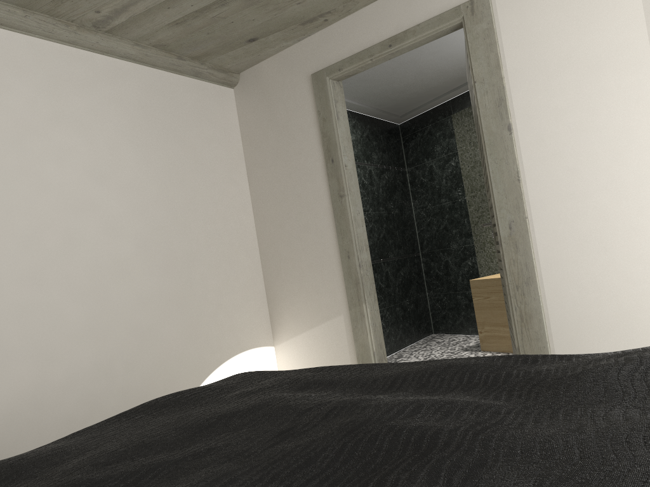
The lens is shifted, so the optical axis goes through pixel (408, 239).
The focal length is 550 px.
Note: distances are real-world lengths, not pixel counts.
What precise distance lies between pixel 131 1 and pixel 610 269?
3.09 m

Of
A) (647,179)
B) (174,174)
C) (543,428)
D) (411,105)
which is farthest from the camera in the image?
(411,105)

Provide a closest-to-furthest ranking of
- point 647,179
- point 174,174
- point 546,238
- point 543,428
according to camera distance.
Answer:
point 543,428 < point 647,179 < point 546,238 < point 174,174

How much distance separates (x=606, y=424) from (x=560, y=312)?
229cm

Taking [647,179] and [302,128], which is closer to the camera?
[647,179]

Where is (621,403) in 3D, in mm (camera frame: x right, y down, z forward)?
(380, 293, 990)

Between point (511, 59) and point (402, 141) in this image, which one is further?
point (402, 141)

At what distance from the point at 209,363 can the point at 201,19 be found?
7.64 ft

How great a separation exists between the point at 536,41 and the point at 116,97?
2.69 meters

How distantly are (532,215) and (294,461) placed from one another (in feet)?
7.98

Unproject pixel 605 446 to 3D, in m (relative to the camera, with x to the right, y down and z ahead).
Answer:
(0.28, 0.29, 0.78)

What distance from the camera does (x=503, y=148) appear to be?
10.5 feet

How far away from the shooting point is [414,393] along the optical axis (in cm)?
134

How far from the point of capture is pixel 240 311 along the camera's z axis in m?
4.31

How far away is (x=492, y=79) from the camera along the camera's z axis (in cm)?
321

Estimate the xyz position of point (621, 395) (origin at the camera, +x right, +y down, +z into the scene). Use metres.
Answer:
(0.39, 0.29, 1.03)

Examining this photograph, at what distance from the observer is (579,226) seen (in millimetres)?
3029

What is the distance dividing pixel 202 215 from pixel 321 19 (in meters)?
1.66

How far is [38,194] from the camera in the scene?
122 inches

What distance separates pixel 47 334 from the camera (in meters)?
3.02

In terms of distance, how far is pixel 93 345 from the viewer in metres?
3.24

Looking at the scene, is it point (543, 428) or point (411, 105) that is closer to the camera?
point (543, 428)

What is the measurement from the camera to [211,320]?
404 centimetres
